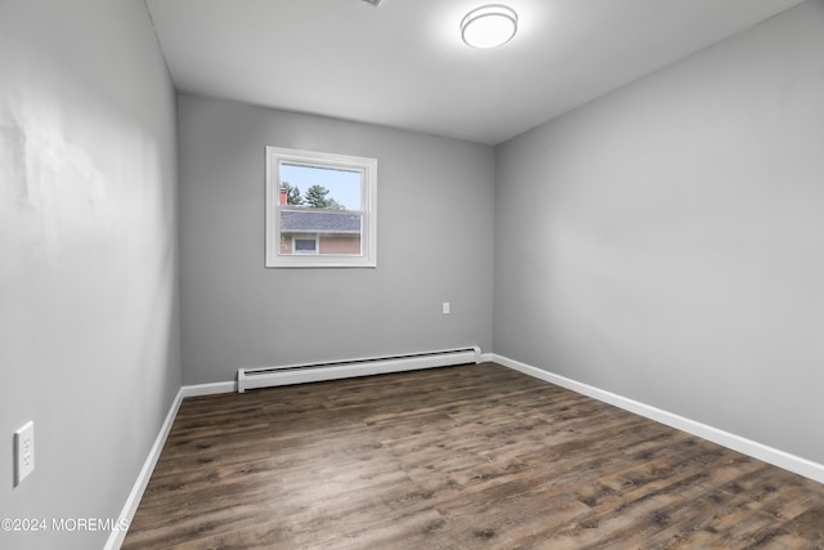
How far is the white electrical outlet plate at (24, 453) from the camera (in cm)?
84.3
